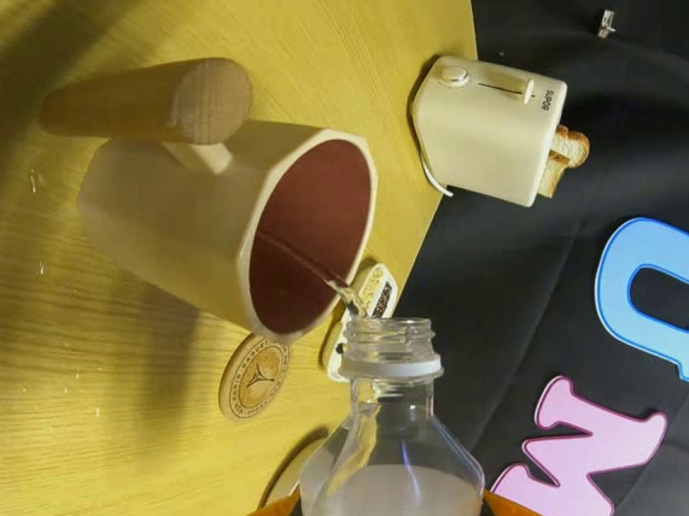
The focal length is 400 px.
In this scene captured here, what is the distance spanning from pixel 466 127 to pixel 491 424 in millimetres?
598

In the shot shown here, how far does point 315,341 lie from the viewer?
0.395 meters

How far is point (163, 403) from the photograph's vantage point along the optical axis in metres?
0.199

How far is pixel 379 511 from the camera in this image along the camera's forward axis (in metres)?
0.087

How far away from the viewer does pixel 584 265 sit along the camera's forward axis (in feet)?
2.177

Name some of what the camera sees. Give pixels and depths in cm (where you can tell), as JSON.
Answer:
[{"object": "yellow wooden table", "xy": [15, 390]}, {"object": "cream cup", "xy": [220, 221], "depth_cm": 9.2}, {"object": "thin stream", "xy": [349, 298]}, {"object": "cream toaster", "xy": [491, 130], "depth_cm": 40.0}, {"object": "round wooden coaster", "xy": [254, 375]}, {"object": "clear bottle", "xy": [389, 450]}]

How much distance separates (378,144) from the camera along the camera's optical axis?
0.396 m

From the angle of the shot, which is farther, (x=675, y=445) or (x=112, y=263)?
(x=675, y=445)

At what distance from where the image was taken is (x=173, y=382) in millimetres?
205

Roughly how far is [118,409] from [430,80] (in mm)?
466

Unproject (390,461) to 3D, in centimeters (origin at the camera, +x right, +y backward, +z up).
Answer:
(1.2, -9.7, -6.5)

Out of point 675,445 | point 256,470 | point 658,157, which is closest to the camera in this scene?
point 256,470

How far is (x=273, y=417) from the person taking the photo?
0.347 m

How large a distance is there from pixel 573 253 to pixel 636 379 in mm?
312

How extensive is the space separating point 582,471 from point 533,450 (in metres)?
0.123

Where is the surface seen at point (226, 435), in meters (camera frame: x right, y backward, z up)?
(-0.098, -0.270, -0.153)

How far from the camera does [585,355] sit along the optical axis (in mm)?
620

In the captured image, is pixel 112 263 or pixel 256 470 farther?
pixel 256 470
